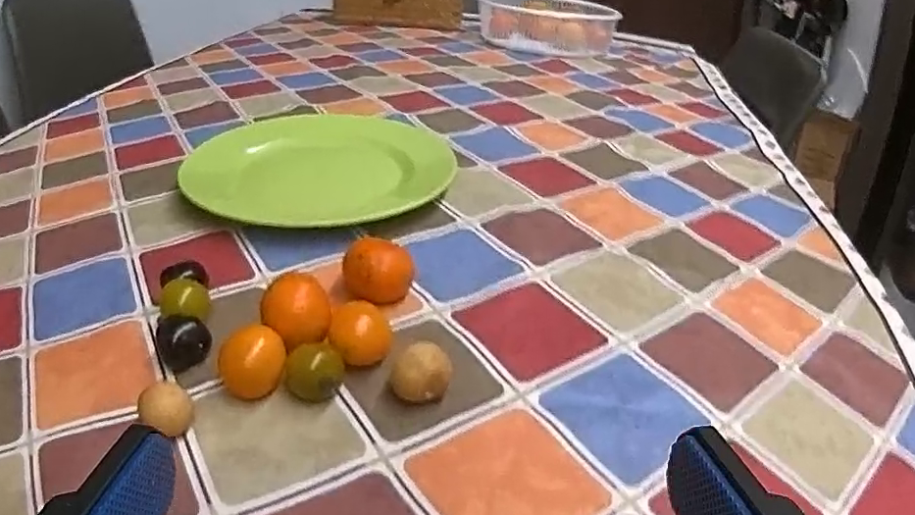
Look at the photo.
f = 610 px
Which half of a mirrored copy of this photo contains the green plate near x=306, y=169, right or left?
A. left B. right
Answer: B.
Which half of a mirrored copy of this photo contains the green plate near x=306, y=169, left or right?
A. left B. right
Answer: B.
